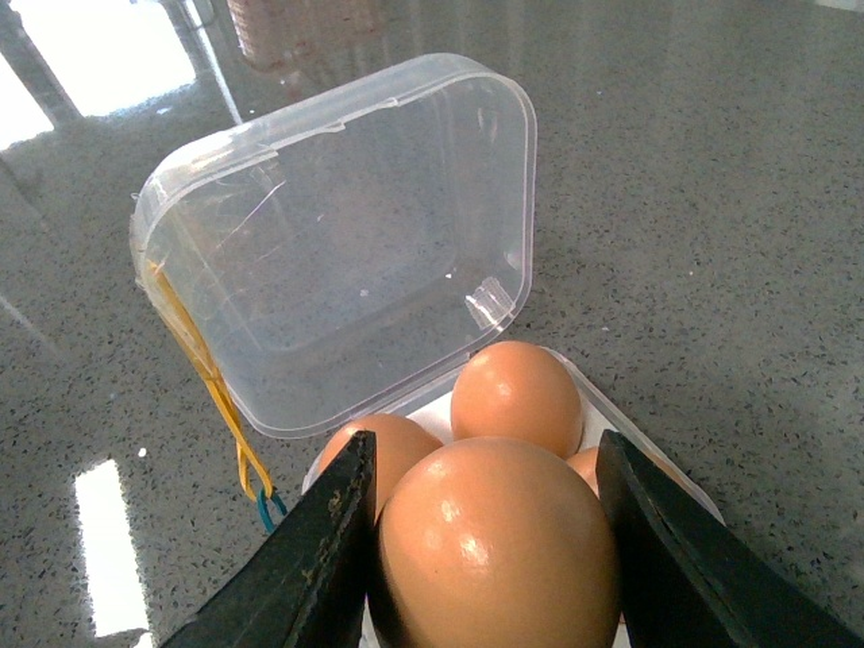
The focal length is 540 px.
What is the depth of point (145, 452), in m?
0.233
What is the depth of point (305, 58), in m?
0.570
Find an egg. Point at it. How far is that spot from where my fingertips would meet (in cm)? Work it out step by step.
Where the fingertips would meet: at (475, 451), depth ≈ 10.0 cm
Egg: at (500, 559), depth ≈ 7.1 cm
Forward = object depth - fingertip depth = 7.1 - 10.0 = -2.9 cm
Right of the fingertips ≈ 0.1 cm
Down from the fingertips ≈ 0.8 cm
Distance = √(forward² + right² + down²) = √((-2.9)² + 0.1² + 0.8²) = 3.0 cm
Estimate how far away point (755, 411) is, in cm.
20.2
